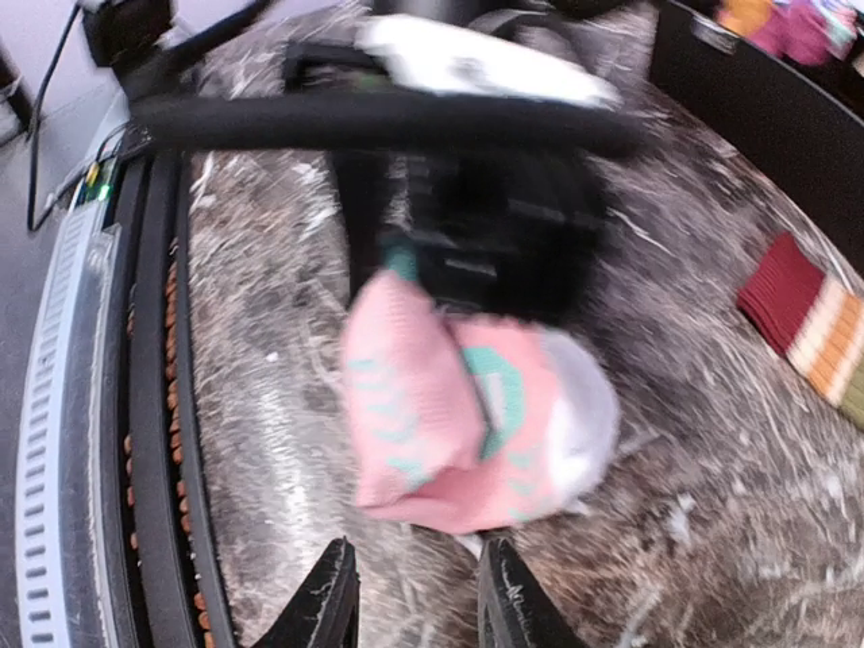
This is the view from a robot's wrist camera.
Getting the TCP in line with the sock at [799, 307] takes 18.7 centimetres right and 2.0 centimetres up.
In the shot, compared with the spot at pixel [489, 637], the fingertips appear higher.
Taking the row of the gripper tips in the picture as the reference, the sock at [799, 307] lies above it.
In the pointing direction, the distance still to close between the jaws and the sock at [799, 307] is 10.0 centimetres.
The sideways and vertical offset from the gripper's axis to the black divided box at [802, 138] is 22.9 centimetres right and 10.4 centimetres up.
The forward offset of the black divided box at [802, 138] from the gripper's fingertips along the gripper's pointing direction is 16.3 centimetres.
